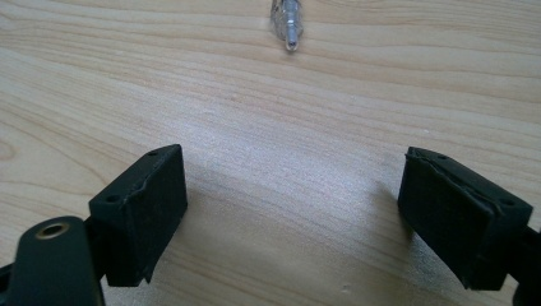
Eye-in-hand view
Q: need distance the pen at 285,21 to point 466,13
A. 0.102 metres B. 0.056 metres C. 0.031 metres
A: A
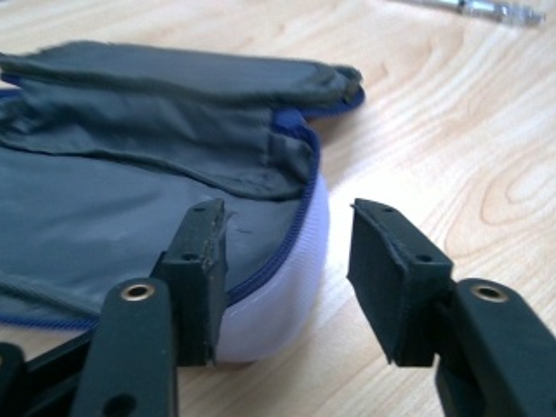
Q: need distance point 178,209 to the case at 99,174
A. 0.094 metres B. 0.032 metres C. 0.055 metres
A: C
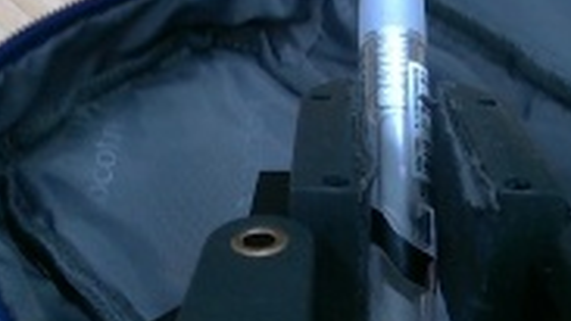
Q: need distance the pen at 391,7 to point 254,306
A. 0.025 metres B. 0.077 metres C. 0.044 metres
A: B
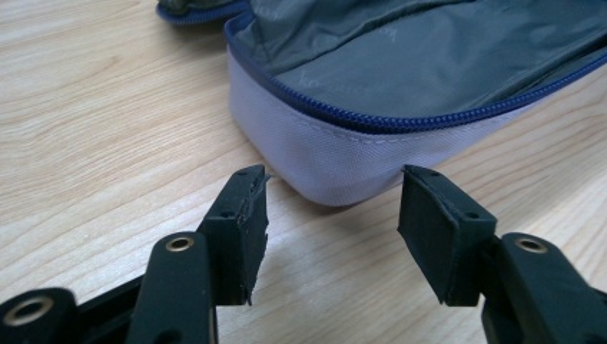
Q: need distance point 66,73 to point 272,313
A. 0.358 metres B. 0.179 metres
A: B
